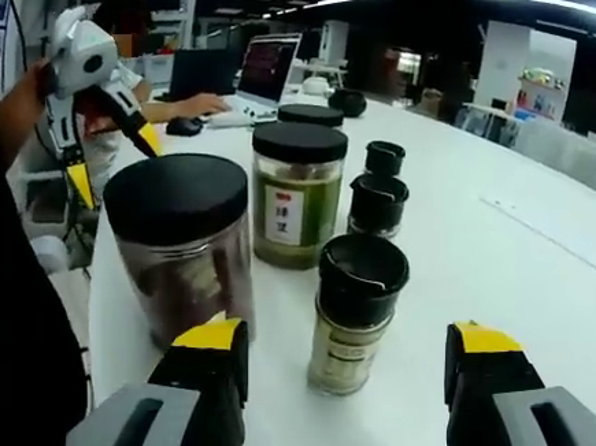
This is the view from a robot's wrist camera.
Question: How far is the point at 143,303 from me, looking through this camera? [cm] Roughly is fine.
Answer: Approx. 15 cm.

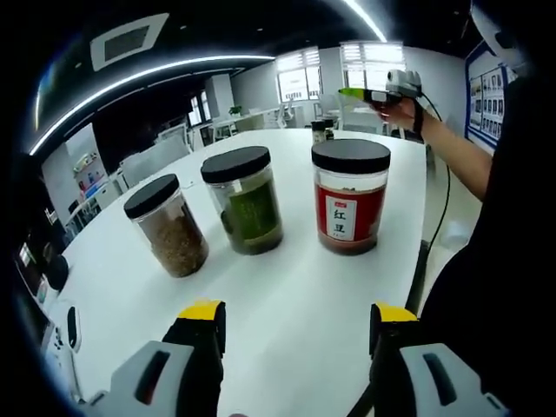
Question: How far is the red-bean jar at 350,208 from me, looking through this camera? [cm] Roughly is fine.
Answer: Approx. 17 cm.

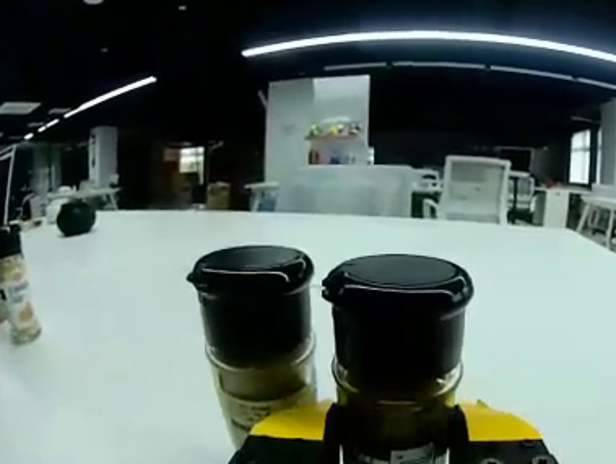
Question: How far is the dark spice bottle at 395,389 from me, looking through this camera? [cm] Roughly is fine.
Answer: Approx. 8 cm.

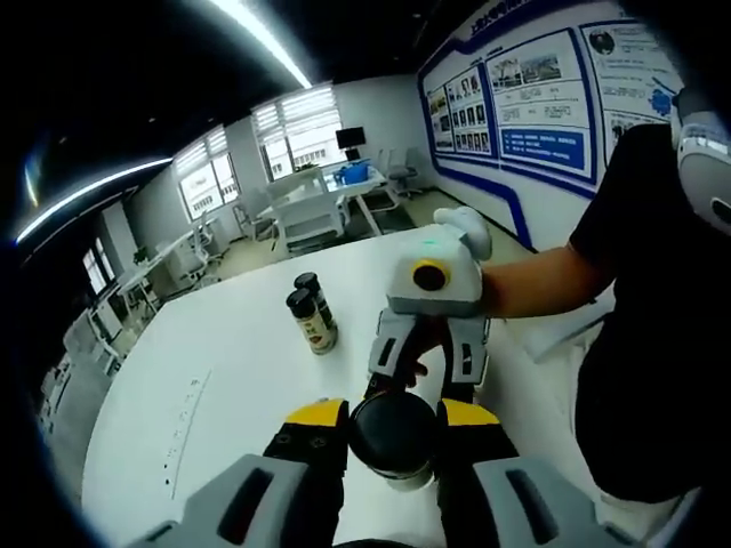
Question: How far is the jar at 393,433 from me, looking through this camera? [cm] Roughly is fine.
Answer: Approx. 9 cm.

